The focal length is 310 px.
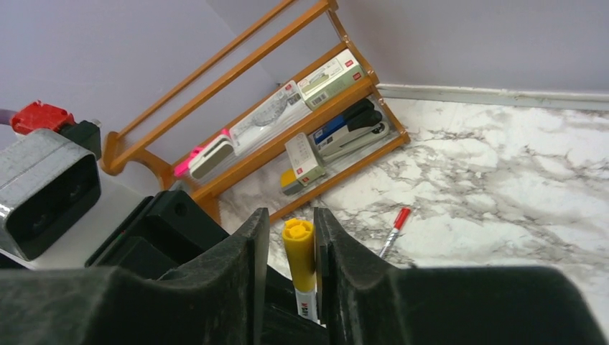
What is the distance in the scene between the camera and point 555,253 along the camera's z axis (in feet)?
1.36

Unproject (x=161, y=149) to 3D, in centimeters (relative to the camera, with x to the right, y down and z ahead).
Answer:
(-34.0, -5.9, 72.3)

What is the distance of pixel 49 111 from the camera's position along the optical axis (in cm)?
14.4

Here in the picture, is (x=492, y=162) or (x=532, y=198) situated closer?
(x=532, y=198)

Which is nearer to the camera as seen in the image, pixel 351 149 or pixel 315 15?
pixel 315 15

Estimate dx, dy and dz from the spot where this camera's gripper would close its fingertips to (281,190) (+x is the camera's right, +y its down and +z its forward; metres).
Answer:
(-0.048, 0.015, 0.532)

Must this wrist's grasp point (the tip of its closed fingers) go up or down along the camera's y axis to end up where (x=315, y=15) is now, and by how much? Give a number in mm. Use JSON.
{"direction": "up", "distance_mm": 253}

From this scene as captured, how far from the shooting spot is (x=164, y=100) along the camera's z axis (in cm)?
58.2

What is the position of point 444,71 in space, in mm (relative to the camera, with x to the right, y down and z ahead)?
(265, -198, 594)

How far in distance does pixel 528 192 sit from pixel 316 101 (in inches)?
14.31

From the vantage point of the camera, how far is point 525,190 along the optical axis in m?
0.47

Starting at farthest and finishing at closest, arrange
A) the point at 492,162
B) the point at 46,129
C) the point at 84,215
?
the point at 492,162
the point at 84,215
the point at 46,129

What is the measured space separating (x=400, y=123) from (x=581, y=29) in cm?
28.2

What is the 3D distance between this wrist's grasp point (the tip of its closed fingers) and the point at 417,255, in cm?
41.6

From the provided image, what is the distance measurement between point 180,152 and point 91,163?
66.1 cm

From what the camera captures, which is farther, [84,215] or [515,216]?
[515,216]

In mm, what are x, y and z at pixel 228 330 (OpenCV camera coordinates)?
(-17, 34, 67)

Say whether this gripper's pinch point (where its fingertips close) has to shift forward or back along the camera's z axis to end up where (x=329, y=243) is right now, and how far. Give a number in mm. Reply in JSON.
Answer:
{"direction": "back", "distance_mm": 52}

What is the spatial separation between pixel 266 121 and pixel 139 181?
0.35 meters

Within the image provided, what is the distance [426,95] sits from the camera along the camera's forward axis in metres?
0.65

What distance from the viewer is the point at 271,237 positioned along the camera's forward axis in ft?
2.21

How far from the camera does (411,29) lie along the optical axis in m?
0.54

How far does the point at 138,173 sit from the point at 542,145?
802mm

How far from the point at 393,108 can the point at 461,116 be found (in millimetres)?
141

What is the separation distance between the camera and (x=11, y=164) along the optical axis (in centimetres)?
11.5

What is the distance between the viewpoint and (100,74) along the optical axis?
62.7cm

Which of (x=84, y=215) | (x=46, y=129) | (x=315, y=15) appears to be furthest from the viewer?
(x=315, y=15)
